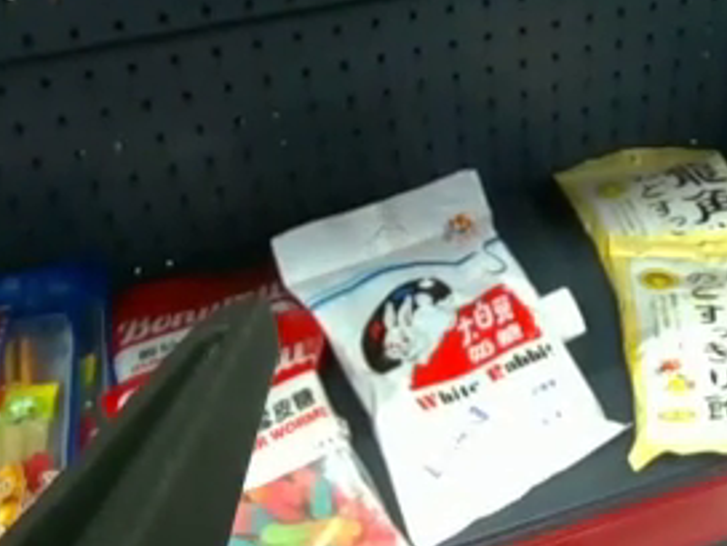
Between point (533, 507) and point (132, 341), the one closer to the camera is point (533, 507).
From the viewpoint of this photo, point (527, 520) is 46.6 cm away.
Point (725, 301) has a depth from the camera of 53.3 cm.
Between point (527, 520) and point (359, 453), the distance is 10.5 cm.
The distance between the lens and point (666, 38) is 63.1 cm.
